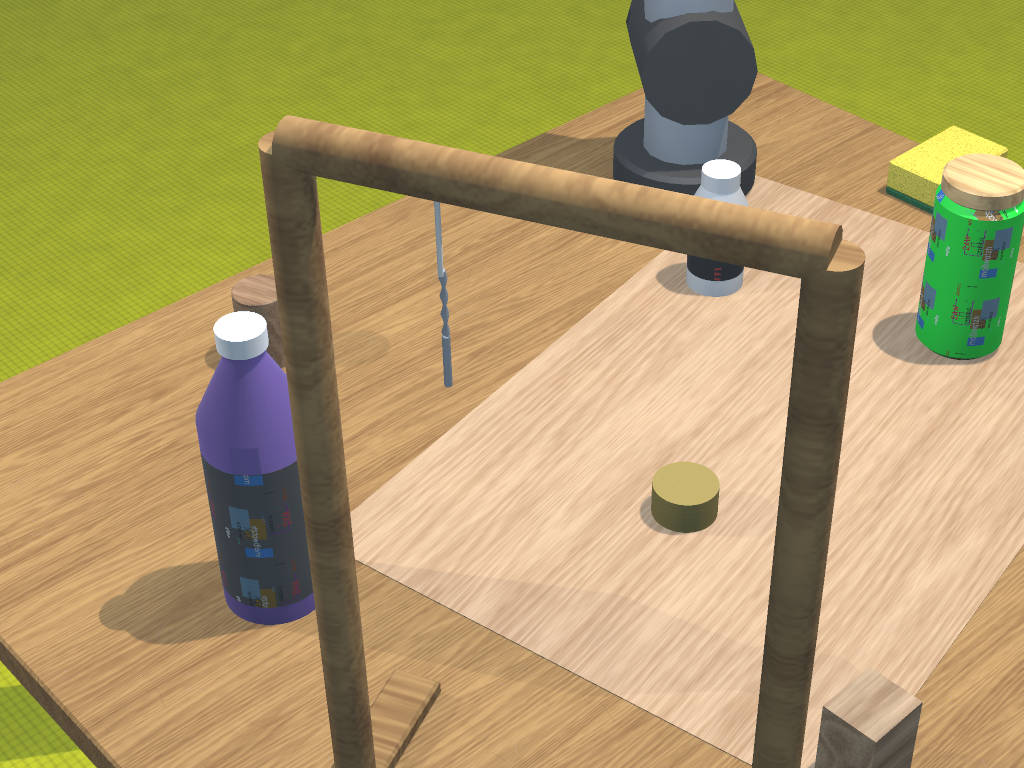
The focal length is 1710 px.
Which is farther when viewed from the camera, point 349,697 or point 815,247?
point 349,697

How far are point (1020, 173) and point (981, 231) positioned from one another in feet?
0.168

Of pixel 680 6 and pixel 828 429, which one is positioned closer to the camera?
pixel 828 429

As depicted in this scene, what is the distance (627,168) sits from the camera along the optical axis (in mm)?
1452

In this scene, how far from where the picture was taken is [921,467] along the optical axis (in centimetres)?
118.1

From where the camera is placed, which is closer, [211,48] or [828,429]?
[828,429]

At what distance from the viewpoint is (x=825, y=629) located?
3.475 ft

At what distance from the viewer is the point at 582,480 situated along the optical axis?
46.31 inches

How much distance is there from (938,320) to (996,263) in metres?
0.065

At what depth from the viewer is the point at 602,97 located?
3.502 meters

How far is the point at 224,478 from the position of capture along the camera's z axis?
39.52 inches

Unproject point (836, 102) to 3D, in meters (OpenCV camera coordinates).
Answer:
(0.659, -0.572, 3.467)

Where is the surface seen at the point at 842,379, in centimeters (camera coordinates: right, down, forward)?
(12.9, -0.2, 66.7)

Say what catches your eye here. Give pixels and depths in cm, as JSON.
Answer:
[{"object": "jar", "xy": [971, 256], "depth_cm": 121.7}]

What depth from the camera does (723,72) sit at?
1.380 metres

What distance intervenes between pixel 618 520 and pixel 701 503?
60 mm

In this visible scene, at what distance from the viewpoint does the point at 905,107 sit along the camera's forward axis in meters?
3.445

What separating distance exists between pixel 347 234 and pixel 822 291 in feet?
2.757
